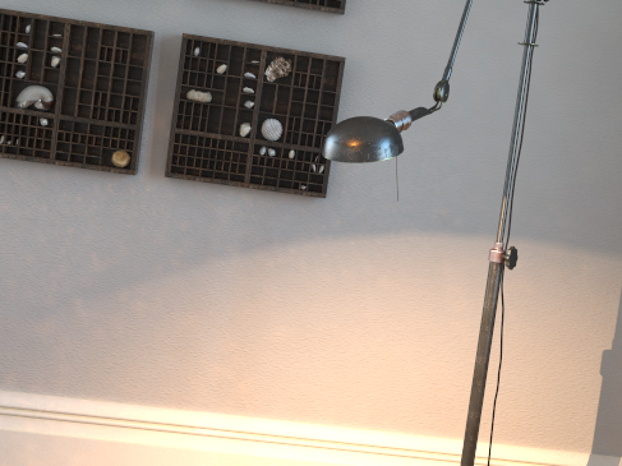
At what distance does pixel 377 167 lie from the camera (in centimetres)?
337

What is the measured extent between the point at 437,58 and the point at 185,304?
3.42 ft

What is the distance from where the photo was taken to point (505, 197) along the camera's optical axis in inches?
102

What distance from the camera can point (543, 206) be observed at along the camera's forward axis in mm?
3397

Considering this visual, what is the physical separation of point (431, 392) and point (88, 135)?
1.26 m

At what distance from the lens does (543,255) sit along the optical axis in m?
3.41

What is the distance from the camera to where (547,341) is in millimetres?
3438

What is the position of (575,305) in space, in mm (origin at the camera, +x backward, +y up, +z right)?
(-3431, -224, 811)

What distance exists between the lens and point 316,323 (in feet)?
11.2

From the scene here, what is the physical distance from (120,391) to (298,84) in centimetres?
104

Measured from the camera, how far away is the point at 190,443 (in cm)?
339

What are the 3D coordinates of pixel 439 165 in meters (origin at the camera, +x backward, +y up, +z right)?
(-3.37, 0.20, 0.39)

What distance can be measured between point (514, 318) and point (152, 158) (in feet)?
3.88

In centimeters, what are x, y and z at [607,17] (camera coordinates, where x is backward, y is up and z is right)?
(-335, 65, 90)

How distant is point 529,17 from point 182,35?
1154mm

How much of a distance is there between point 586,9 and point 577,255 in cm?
75

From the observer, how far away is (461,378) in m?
3.44

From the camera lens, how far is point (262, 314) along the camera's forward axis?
3.39m
